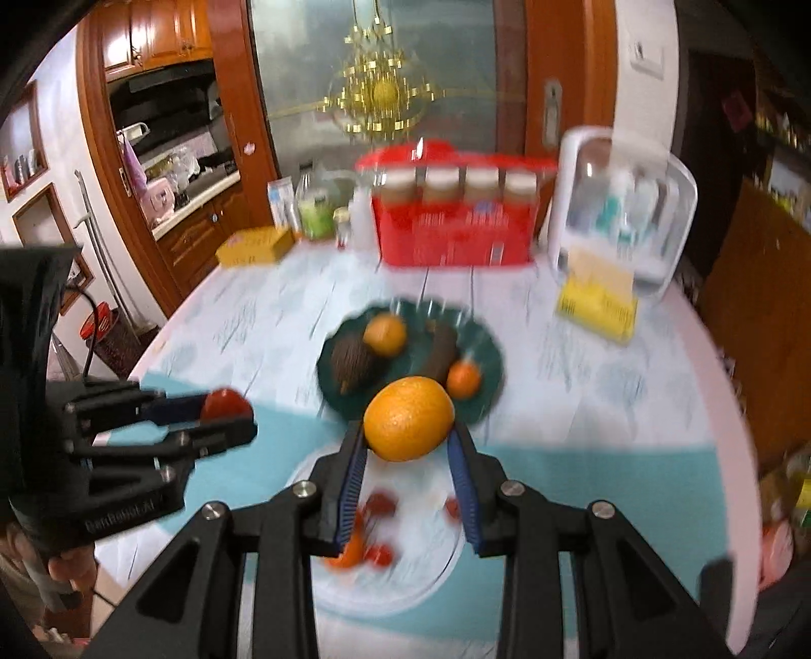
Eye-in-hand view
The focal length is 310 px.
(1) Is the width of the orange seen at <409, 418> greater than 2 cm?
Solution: yep
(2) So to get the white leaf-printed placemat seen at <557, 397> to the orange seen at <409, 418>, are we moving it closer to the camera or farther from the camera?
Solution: closer
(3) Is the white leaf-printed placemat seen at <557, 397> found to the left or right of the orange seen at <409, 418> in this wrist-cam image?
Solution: right
